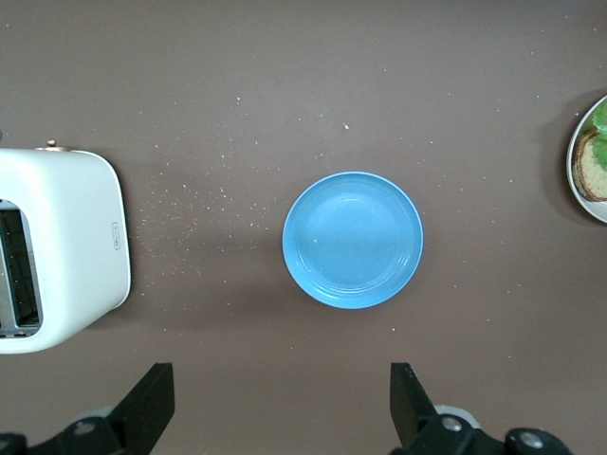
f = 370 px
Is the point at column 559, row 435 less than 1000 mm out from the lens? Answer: yes
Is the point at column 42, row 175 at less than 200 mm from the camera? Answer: no
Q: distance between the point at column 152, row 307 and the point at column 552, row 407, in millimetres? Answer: They're about 658 mm apart.
